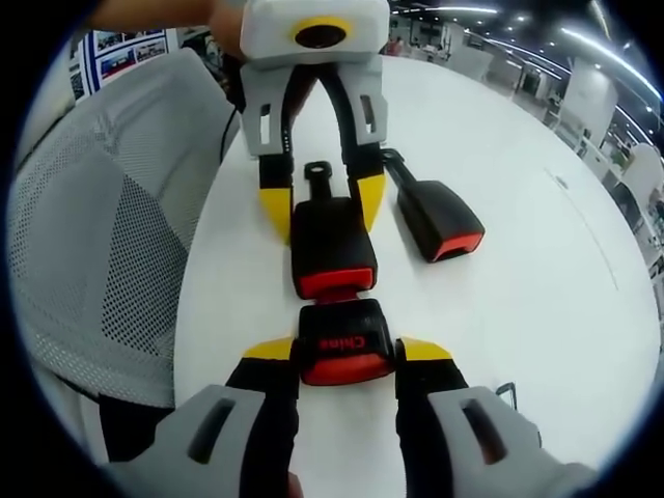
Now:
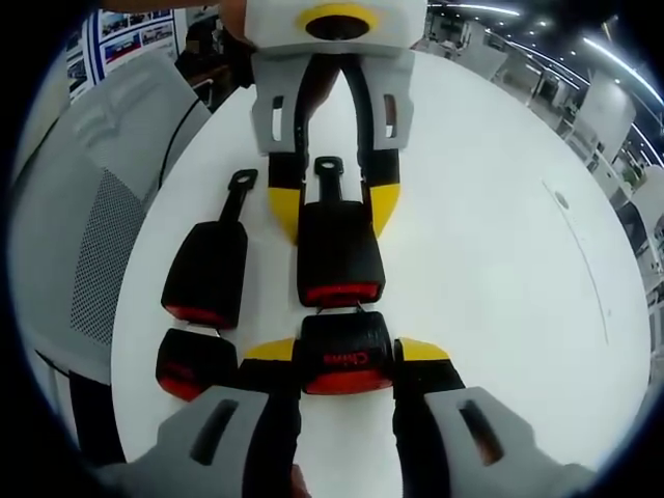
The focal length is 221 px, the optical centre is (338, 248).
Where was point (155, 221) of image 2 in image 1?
[219, 211]
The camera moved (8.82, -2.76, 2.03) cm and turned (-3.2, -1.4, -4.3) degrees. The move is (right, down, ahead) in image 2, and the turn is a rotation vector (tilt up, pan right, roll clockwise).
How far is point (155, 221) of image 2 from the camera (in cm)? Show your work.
Same point in image 1: (219, 211)
Lens distortion: too large to triangulate
Depth by eye: about 17.7 cm
